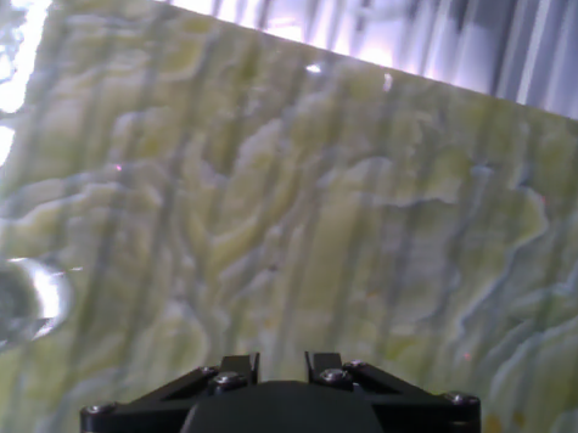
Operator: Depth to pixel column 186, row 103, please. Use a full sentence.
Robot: The distance between the lens and pixel column 186, row 103 is 45.6 cm.
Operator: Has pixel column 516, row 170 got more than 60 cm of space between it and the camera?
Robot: no
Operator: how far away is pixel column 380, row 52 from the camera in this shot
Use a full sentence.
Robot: In camera coordinates, pixel column 380, row 52 has a depth of 45.7 cm.
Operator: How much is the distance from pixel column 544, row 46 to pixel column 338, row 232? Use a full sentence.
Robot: The distance of pixel column 544, row 46 from pixel column 338, row 232 is about 23.0 cm.
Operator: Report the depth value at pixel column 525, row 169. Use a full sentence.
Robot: Pixel column 525, row 169 appears at a camera distance of 45.3 cm.
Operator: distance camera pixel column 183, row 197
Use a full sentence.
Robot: The range from the camera to pixel column 183, row 197 is 45.5 cm.
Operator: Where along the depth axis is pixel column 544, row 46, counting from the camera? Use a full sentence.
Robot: The z-distance from the camera to pixel column 544, row 46 is 45.6 cm.
